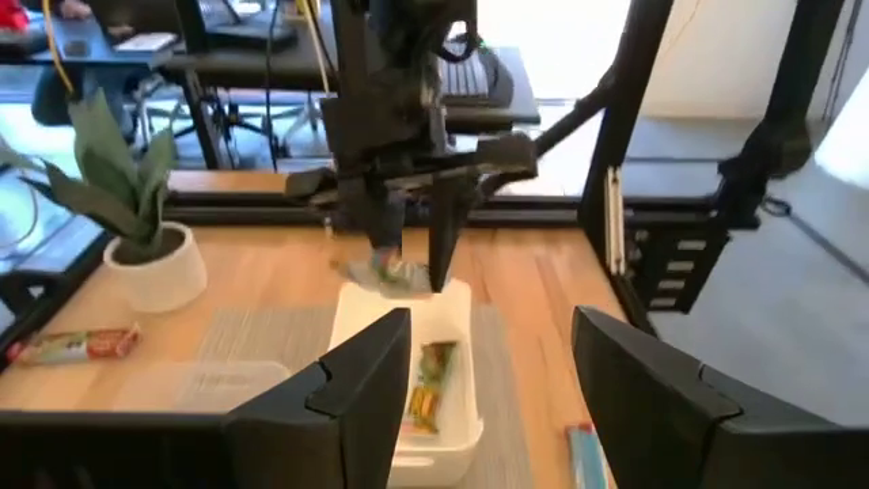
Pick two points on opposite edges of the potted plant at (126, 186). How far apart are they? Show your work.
Actual span ≈ 21.6 cm
Opposite edges: (75, 129), (205, 276)
Span in pixels = √((205 - 75)² + (276 - 129)²) = 196 px
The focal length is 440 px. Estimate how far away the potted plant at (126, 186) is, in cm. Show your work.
Distance from the camera = focal length × actual span / span in pixels = 440 × 21.6 / 196 = 48.5 cm
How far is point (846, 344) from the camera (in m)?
1.56
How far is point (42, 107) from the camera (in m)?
2.15
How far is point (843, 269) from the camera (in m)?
1.89
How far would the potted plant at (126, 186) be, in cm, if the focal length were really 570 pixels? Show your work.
Distance from the camera = focal length × actual span / span in pixels = 570 × 21.6 / 196 = 62.8 cm
